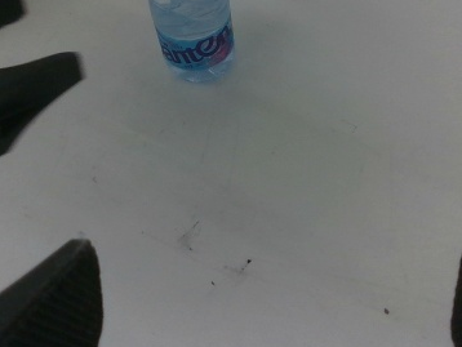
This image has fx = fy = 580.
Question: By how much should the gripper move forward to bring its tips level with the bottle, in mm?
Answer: 360mm.

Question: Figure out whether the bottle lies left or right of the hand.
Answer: Left.

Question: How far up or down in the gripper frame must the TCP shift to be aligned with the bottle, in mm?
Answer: Up 10mm.

